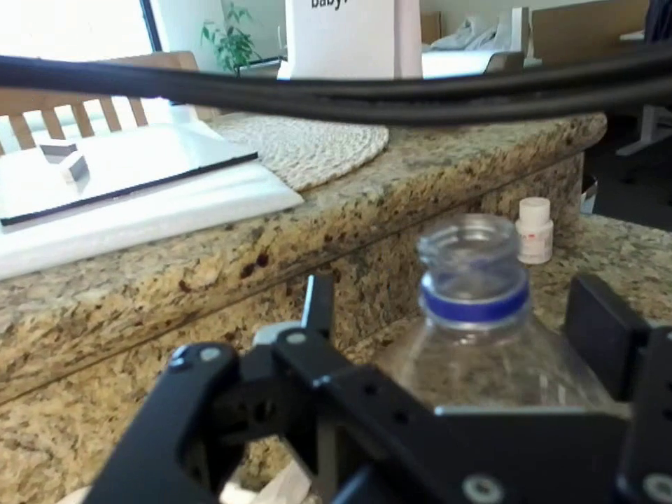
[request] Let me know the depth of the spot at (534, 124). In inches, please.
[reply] about 18.9 in
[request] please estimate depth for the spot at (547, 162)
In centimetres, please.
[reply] about 47.4 cm
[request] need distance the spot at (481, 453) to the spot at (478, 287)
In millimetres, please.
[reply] about 105 mm
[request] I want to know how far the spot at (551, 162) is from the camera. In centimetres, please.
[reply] about 47.9 cm
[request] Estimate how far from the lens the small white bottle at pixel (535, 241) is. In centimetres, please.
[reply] about 46.8 cm
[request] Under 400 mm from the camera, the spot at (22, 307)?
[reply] yes
